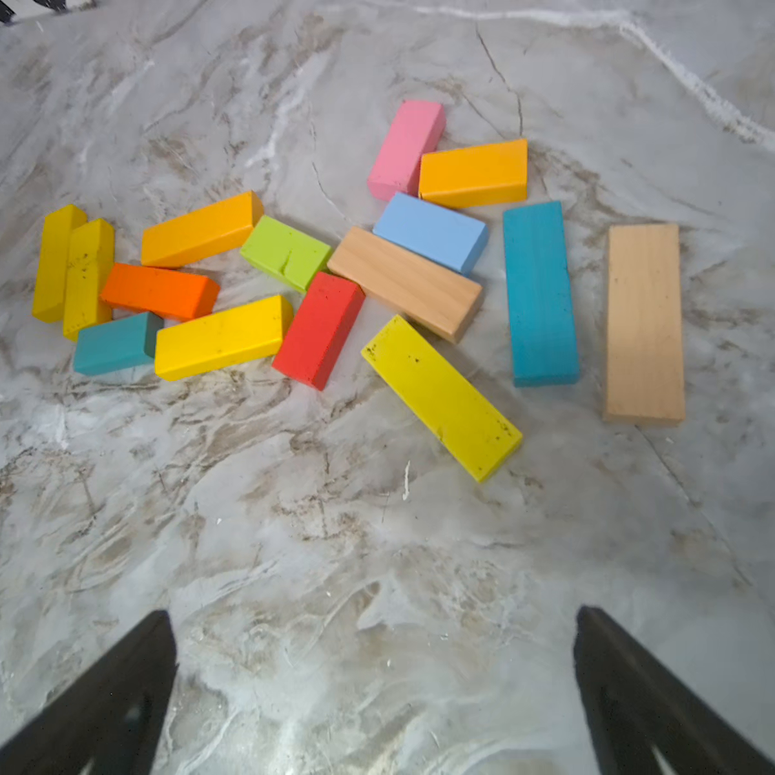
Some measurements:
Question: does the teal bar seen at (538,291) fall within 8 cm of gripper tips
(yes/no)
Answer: no

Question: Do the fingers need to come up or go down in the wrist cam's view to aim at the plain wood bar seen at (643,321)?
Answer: up

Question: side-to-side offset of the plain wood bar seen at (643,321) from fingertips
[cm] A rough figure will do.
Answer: 12 cm to the right

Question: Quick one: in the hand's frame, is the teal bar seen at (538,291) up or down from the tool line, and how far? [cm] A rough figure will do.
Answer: 3 cm up

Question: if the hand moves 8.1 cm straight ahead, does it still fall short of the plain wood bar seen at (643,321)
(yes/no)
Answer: yes

